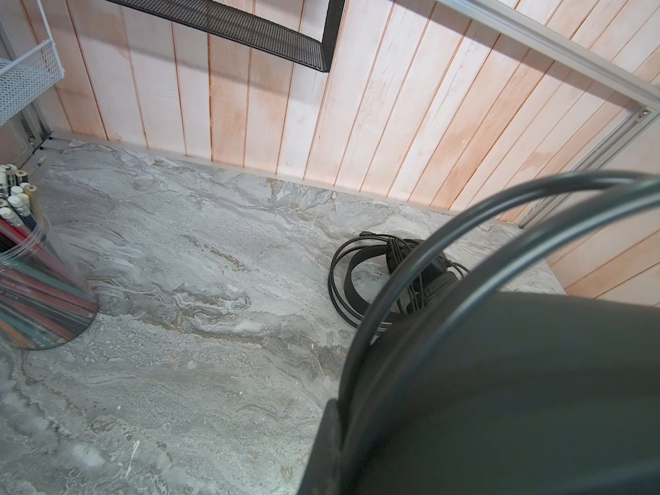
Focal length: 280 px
viewer distance to the spot at x=575, y=182 (metres)	0.077
the spot at x=258, y=60 distance from viewpoint (metres)	0.504
the spot at x=166, y=17 z distance from camera (metres)	0.330
the spot at x=105, y=389 camera range (metres)	0.324
dist the spot at x=302, y=369 to the spot at x=258, y=60 (metres)	0.488
